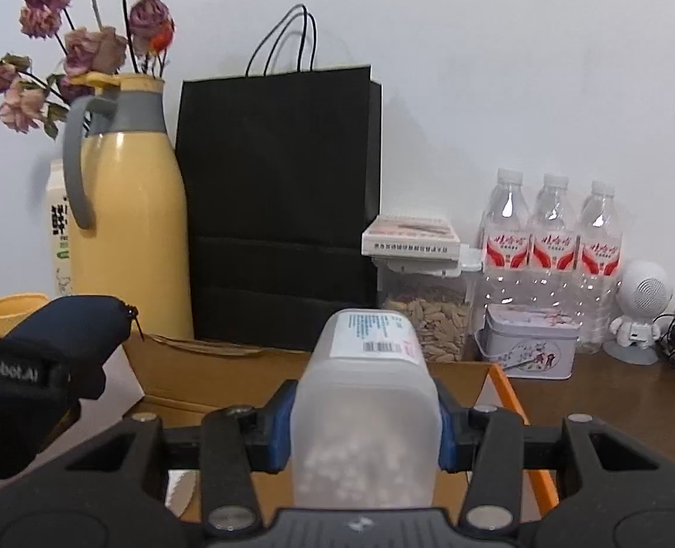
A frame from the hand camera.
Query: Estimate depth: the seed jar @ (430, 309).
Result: Close to 45.5 centimetres.
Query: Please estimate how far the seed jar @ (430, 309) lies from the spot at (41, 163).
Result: Estimated: 76.2 centimetres.
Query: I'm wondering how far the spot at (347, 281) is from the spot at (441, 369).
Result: Just about 18.8 centimetres.
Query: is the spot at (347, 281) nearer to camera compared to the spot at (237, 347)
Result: No
